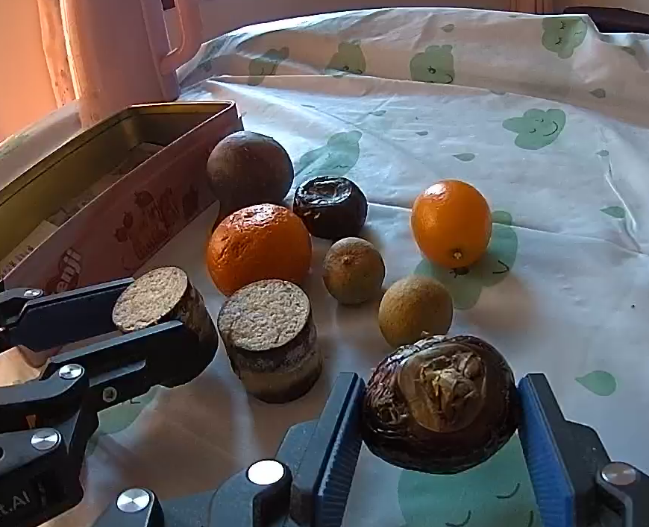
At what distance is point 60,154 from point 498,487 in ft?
1.214

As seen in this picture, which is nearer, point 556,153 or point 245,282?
point 245,282

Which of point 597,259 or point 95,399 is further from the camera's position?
point 597,259

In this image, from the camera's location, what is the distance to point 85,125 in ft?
1.652

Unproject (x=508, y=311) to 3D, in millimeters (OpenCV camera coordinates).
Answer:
(71, 19, 168)

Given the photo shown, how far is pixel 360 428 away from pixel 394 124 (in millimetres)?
266

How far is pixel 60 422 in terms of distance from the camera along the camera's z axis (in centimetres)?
9.9

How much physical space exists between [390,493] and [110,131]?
36.0 centimetres

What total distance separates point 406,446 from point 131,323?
0.100 m

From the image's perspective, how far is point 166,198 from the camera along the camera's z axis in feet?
0.833

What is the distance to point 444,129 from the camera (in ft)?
1.019

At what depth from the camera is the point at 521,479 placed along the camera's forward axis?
0.115 m

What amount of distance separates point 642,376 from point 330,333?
11.8cm

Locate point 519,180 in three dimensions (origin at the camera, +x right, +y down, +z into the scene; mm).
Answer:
(109, -48, 241)

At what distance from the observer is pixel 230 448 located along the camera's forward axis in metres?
0.147

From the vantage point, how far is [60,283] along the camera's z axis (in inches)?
8.04

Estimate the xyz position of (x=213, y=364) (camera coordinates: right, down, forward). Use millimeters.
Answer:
(-46, 40, 179)

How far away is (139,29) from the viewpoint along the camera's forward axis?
44.8cm

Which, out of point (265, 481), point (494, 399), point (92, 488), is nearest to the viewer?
point (265, 481)

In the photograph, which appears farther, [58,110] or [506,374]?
[58,110]

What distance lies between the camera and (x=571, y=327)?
153mm

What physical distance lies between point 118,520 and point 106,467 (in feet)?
0.320

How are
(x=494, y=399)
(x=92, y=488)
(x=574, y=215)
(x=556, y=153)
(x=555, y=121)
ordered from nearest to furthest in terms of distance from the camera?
(x=494, y=399), (x=92, y=488), (x=574, y=215), (x=556, y=153), (x=555, y=121)
